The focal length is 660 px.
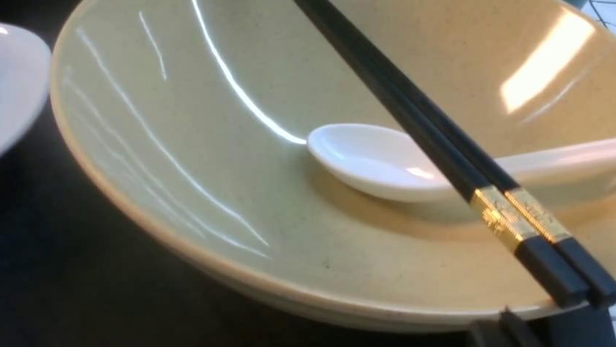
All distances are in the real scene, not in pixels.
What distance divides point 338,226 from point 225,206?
0.046m

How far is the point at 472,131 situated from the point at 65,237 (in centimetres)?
17.7

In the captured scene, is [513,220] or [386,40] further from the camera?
[386,40]

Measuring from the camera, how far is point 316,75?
0.997 feet

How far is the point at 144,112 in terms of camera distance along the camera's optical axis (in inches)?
9.51

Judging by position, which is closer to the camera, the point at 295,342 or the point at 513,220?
the point at 513,220

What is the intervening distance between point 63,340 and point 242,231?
74 millimetres

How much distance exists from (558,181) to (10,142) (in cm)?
20.6

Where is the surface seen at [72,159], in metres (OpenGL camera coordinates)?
(-0.107, 0.006, -0.303)

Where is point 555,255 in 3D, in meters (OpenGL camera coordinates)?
(0.048, -0.016, -0.128)

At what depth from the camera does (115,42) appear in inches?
9.41

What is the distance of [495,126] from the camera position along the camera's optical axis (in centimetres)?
28.7

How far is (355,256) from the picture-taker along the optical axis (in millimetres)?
245

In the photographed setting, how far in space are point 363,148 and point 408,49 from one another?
0.208 feet

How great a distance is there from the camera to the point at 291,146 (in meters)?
0.294

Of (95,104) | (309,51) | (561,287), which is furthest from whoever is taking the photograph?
(309,51)

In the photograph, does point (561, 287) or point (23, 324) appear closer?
point (561, 287)

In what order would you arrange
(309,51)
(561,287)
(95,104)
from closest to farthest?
(561,287)
(95,104)
(309,51)

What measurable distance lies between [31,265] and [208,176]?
0.078m

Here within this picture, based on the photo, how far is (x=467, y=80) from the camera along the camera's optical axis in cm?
30.1

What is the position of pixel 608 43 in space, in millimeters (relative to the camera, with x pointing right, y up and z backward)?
(116, 50, -259)

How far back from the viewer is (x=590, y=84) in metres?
0.260

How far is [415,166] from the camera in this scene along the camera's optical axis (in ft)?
0.872
